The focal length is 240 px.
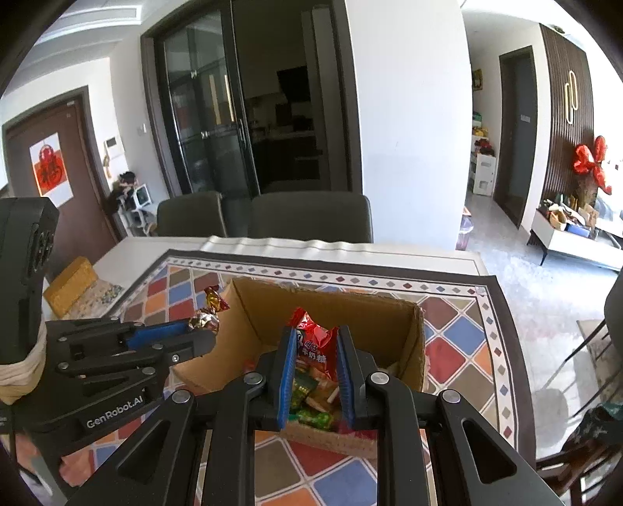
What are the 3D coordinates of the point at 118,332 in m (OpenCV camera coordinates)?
(-0.141, 0.046, 0.125)

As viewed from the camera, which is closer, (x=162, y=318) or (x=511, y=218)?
(x=162, y=318)

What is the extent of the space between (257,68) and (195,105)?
82.67 inches

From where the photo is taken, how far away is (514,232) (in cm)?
189.5

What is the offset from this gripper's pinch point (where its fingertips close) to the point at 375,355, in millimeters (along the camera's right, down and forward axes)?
(81, 81, 174)

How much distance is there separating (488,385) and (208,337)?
383 mm

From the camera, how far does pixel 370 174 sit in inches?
47.38

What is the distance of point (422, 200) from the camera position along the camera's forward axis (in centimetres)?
120.6

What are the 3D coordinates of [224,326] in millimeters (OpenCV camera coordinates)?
(-115, 75, 286)

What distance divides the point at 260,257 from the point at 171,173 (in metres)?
1.615

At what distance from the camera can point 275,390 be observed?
0.235ft

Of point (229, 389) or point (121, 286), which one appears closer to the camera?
point (229, 389)

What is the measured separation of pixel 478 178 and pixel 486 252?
1.601m

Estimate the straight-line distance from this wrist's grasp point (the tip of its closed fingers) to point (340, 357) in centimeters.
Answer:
3.9

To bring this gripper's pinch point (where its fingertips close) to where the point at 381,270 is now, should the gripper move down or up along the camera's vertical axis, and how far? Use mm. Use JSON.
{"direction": "up", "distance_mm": 32}

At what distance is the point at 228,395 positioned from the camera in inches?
2.60

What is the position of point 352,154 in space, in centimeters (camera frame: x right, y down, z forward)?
(20.0, -60.2, 115.7)

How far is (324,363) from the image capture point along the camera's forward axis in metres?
0.109

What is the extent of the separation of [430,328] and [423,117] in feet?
3.504

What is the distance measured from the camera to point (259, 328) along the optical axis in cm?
35.0

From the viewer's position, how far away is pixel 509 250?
5.479 ft

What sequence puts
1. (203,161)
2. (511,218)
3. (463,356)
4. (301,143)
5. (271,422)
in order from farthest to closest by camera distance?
(301,143)
(511,218)
(203,161)
(463,356)
(271,422)

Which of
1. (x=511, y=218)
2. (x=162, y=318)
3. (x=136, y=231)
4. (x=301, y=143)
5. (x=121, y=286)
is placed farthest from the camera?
(x=301, y=143)

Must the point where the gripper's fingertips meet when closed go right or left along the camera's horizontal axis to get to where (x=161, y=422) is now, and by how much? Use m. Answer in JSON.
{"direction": "left", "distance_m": 0.047}

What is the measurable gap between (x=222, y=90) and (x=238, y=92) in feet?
0.520

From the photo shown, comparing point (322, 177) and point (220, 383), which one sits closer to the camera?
point (220, 383)

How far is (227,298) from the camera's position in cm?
28.9
